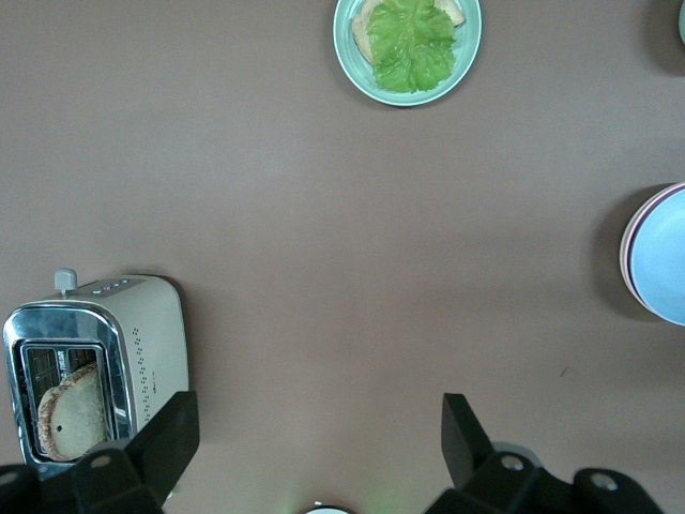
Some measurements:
left or right from the gripper to the cream toaster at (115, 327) = Left
axial distance tip to the cream toaster = 327 mm
